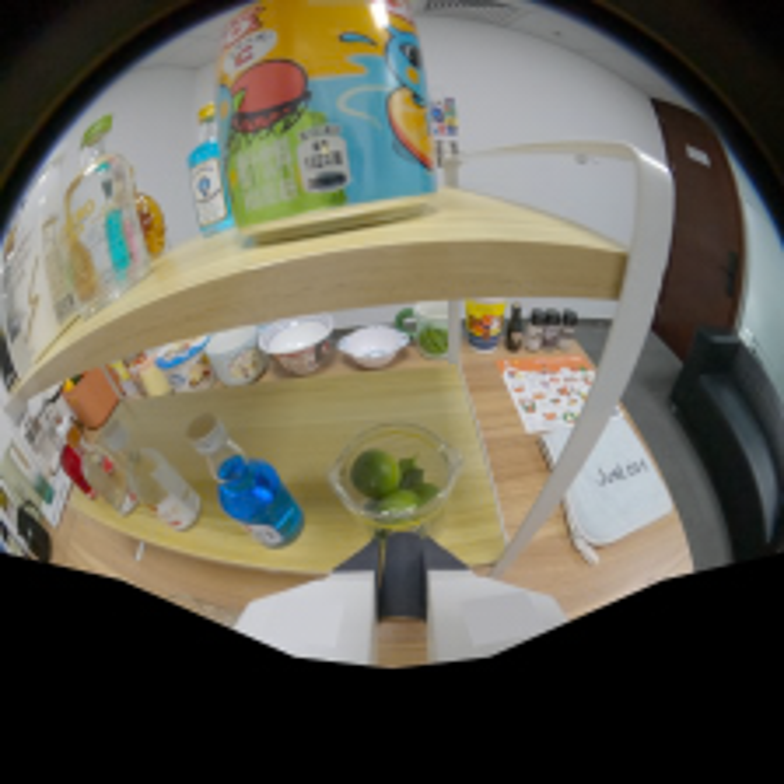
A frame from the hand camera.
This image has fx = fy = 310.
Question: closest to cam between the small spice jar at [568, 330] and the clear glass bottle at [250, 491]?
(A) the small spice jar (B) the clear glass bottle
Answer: B

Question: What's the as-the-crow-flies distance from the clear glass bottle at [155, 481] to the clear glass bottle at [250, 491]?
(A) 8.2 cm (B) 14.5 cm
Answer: A

